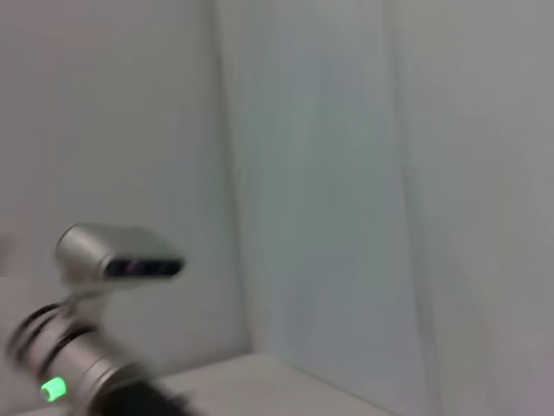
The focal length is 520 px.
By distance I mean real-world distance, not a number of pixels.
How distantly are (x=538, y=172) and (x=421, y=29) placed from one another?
172 mm

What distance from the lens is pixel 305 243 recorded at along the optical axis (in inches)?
26.79

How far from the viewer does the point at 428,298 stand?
1.721 feet

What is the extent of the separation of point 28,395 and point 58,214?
0.233 metres

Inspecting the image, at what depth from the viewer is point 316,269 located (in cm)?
67.0

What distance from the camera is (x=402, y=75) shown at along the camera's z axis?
1.689ft

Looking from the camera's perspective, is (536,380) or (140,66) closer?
(536,380)

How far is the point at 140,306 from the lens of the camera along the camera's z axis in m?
0.737

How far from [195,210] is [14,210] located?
23.5cm

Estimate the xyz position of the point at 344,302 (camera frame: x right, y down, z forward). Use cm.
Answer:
(7.4, 11.3, 63.4)

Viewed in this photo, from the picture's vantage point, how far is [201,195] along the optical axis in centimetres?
77.7

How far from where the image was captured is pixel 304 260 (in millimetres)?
689

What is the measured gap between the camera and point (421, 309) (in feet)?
1.753

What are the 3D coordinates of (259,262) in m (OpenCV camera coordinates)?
(-0.035, 0.079, 0.782)

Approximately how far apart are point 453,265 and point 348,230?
0.477 ft

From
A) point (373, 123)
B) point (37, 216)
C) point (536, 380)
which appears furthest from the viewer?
point (37, 216)

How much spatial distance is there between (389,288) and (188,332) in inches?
13.33

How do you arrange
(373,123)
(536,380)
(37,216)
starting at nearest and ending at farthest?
(536,380), (373,123), (37,216)

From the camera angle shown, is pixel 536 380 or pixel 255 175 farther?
pixel 255 175

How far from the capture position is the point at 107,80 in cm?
70.4

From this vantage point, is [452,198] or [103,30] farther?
[103,30]

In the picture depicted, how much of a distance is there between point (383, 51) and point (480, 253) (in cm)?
22.1

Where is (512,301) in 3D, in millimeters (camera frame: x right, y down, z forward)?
(194, 78, 448)
